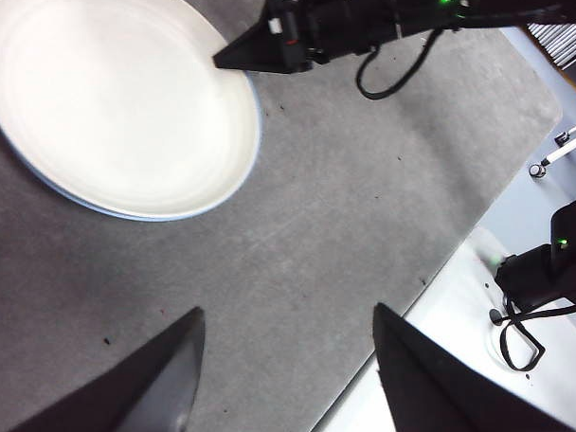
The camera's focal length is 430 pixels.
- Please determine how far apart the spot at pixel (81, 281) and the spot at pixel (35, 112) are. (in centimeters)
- 13.0 centimetres.
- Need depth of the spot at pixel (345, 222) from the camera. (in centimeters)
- 45.9 centimetres.
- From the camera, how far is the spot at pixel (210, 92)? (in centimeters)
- 41.3 centimetres.
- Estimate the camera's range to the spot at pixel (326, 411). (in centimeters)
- 36.0 centimetres.
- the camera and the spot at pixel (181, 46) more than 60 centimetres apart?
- No.
